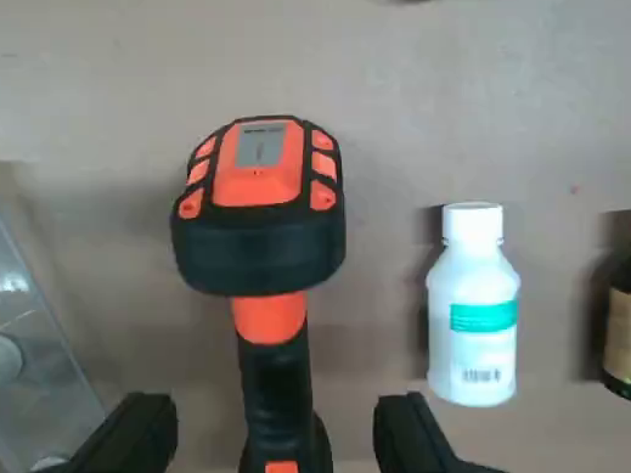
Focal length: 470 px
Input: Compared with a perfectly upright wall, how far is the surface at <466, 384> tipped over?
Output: 67 degrees
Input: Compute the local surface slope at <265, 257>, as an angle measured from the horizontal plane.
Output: 1 degree
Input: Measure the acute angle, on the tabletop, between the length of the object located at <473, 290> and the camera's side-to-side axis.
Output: 88 degrees
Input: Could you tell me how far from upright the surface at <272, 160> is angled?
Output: 24 degrees
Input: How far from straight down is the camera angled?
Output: 11 degrees
